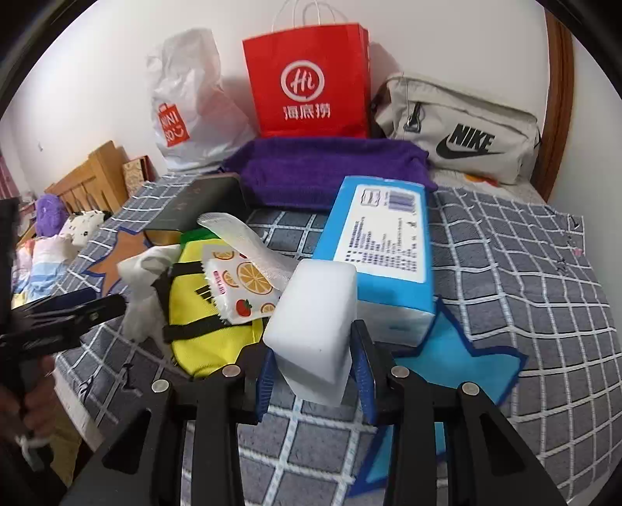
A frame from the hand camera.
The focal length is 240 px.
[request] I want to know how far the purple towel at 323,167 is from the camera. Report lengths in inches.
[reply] 15.4in
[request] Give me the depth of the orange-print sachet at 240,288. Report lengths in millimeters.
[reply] 146mm
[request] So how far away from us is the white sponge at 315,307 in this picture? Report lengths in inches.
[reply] 3.8in
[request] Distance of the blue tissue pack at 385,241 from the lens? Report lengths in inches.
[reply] 6.8in
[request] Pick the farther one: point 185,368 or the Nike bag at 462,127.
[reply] the Nike bag at 462,127
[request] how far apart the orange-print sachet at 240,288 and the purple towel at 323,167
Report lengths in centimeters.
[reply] 31.1cm
